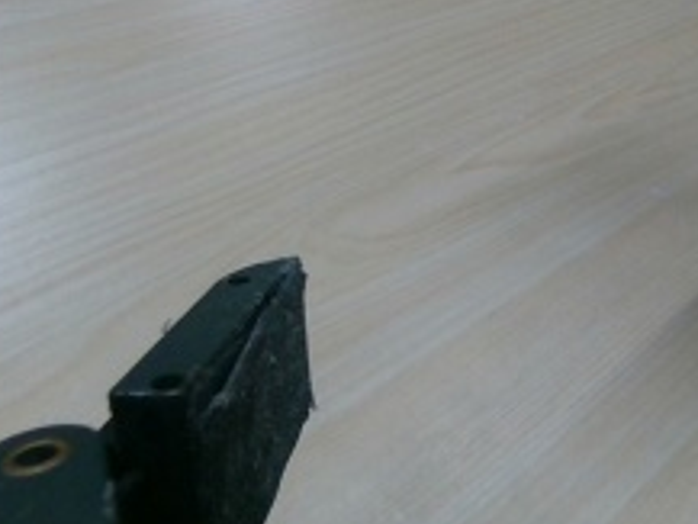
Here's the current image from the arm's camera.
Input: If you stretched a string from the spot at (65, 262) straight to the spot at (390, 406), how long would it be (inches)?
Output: About 5.2 inches, straight-line.
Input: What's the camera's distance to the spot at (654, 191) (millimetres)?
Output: 312 millimetres, roughly.
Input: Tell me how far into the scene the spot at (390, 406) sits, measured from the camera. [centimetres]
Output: Somewhere near 23.3 centimetres.
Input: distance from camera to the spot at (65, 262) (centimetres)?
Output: Close to 27.8 centimetres.
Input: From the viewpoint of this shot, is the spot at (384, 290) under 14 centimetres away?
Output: No.
